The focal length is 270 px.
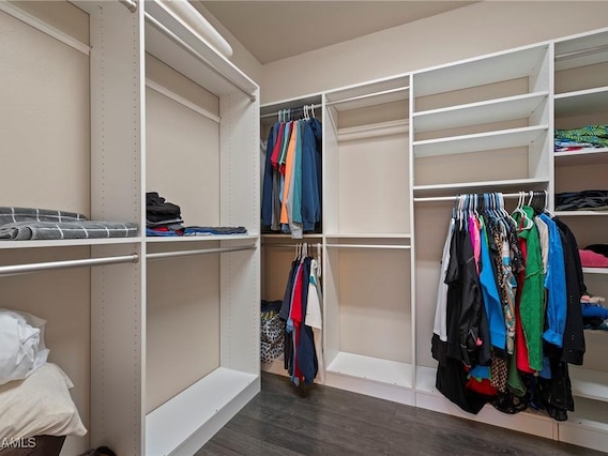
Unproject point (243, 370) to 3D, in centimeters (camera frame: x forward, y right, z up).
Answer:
(207, -46, -108)

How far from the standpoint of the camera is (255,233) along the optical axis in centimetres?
201

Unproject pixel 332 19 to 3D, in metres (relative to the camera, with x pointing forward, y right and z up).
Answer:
(2.15, 0.22, 1.65)

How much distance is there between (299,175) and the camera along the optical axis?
208 centimetres

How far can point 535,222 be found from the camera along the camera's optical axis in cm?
155

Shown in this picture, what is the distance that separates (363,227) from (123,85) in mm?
1877

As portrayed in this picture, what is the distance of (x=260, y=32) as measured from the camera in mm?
2297

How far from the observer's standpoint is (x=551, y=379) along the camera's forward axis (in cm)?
145

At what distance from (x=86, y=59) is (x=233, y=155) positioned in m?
0.96

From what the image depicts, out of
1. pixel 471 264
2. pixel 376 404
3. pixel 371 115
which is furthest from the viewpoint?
pixel 371 115

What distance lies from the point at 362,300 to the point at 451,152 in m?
1.39

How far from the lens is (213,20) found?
7.02 ft

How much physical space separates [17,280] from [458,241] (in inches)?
86.1

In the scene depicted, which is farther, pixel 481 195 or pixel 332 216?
pixel 332 216

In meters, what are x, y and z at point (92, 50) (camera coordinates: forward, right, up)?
(1.30, -1.01, 0.84)

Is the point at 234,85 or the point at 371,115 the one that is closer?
the point at 234,85

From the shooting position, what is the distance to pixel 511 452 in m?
1.47

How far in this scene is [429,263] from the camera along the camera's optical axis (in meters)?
2.17

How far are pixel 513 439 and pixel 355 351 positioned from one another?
1.12 m

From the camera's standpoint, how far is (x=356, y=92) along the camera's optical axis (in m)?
2.09

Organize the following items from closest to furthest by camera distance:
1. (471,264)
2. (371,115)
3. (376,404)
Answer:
1. (471,264)
2. (376,404)
3. (371,115)

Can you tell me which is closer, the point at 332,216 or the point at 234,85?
the point at 234,85

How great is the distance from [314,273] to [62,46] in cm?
184
